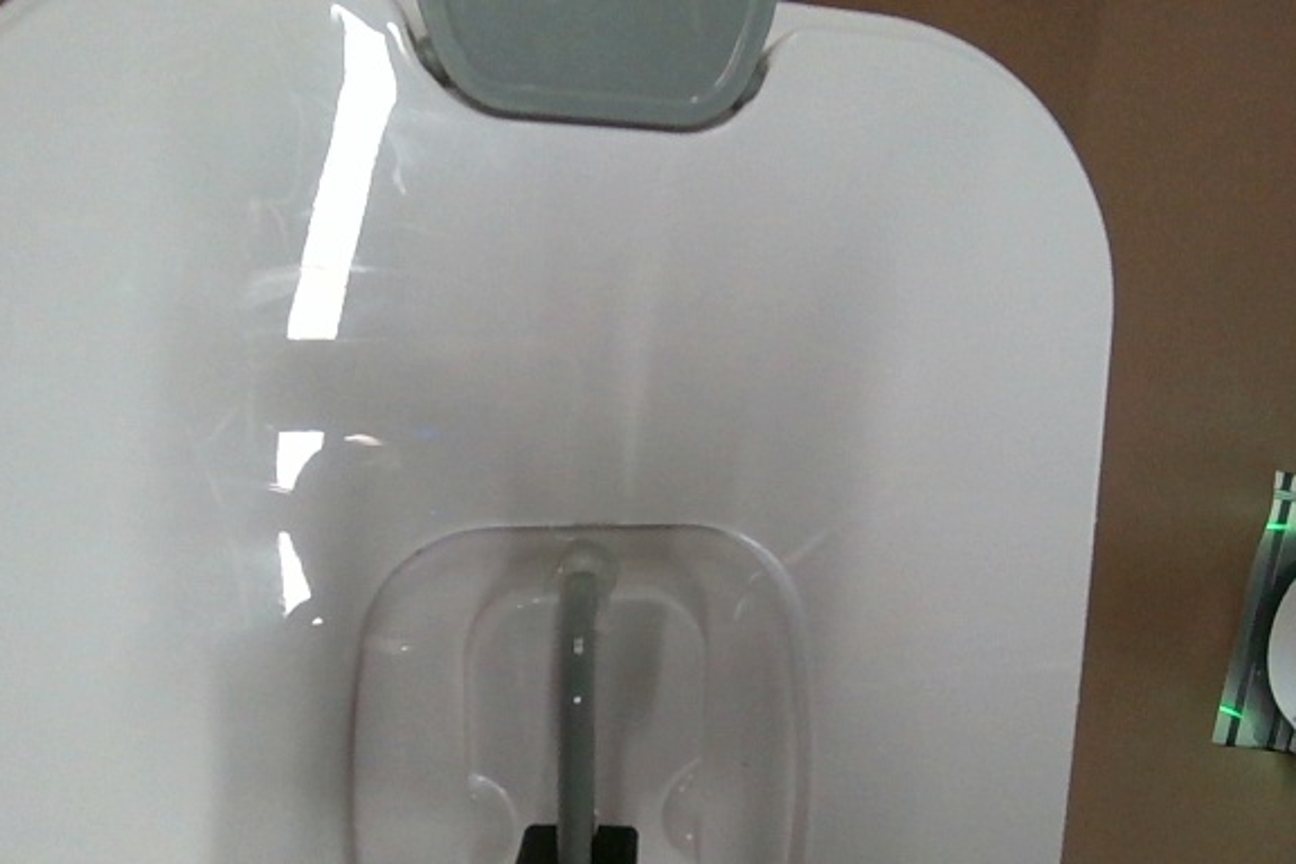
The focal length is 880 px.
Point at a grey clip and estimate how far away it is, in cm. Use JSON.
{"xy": [592, 50], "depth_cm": 17.0}
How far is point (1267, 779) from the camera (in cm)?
62.1
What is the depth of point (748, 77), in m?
0.173
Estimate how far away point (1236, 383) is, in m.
0.567
